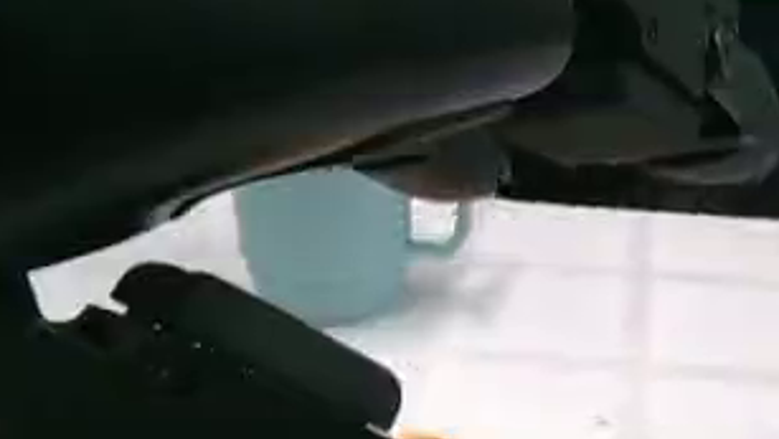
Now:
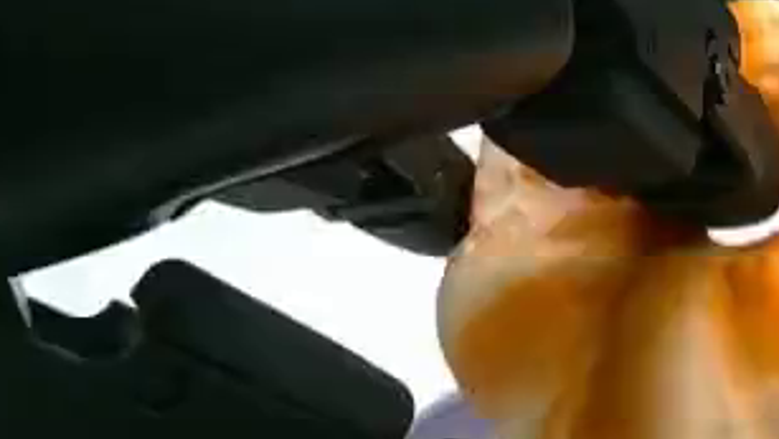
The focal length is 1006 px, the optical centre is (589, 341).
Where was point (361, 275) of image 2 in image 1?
[762, 325]
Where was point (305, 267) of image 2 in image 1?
[719, 313]
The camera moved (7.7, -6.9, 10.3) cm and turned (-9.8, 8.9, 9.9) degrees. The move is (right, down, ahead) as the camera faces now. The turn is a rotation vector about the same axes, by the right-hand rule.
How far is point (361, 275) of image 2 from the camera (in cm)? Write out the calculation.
In image 1: (762, 325)
Lens distortion: small
With the camera's turn undone = (762, 325) rotated by (9.8, -8.9, -9.9) degrees = (586, 136)
Disparity in x = 586 − 361 = 225 px
Pixels from centre = 586 − 589 = -3 px
Depth = (focal length × move right − pixels from centre × move ahead) / disparity = (1006 × 7.7 − (-3) × 10.3) / 225 = (7746.2 − (-30.9)) / 225 = 7777.1 / 225 = 34.6 cm
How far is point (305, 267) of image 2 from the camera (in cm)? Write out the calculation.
In image 1: (719, 313)
Lens distortion: small
With the camera's turn undone = (719, 313) rotated by (9.8, -8.9, -9.9) degrees = (542, 131)
Disparity in x = 542 − 305 = 237 px
Pixels from centre = 542 − 589 = -47 px
Depth = (focal length × move right − pixels from centre × move ahead) / disparity = (1006 × 7.7 − (-47) × 10.3) / 237 = (7746.2 − (-484.1)) / 237 = 8230.3 / 237 = 34.7 cm
